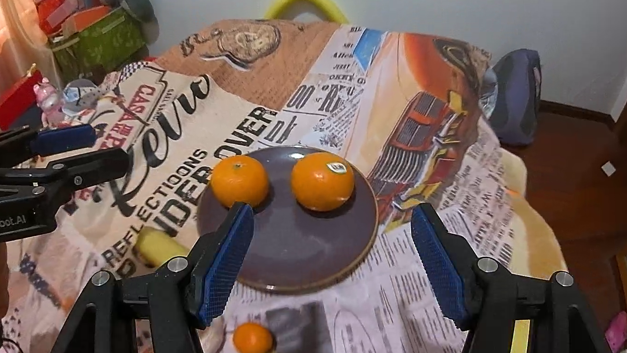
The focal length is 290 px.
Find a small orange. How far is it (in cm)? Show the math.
Position in the image: (322, 181)
Endpoints: (291, 182), (354, 182)
Size in the image = 354 - 291 = 63 px
Real size ≈ 6.6 cm
Depth = focal length · real size / size in the image = 290 · 6.6 / 63 = 30.4 cm
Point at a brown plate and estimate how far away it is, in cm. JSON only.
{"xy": [301, 250], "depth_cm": 27.1}
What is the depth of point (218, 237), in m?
0.088
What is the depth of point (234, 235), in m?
0.092
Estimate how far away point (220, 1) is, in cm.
124.6
